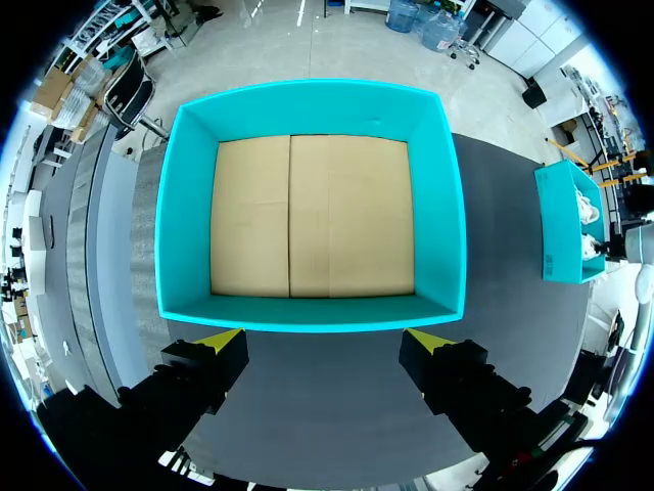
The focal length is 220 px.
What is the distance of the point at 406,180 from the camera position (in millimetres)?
346

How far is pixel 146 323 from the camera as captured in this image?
350 mm

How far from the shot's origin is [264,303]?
0.985ft

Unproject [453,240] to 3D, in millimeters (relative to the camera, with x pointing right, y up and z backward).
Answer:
(154, 12, -227)

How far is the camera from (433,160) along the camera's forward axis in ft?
0.844

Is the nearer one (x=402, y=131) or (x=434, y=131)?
(x=434, y=131)

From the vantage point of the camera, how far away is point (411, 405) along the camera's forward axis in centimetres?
34.6

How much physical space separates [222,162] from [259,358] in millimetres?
365

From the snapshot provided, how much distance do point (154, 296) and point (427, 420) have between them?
677 millimetres

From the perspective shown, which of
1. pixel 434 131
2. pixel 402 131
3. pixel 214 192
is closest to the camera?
pixel 434 131

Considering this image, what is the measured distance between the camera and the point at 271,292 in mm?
338

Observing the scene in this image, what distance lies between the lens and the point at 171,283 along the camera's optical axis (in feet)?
0.754

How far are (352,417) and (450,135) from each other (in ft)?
1.702

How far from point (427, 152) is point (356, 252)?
0.635 ft

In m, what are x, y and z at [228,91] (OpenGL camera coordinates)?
(-0.130, 0.213, -0.210)

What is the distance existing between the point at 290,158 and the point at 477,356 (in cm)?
36.7

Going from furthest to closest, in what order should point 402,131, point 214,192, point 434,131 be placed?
point 214,192 → point 402,131 → point 434,131

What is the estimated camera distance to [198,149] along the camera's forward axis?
280mm

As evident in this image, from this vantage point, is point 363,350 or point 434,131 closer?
point 434,131

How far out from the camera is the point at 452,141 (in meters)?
0.212

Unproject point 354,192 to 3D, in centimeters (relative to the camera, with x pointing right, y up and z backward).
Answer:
(4.7, 9.5, -34.4)

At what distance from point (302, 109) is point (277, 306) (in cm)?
28.8
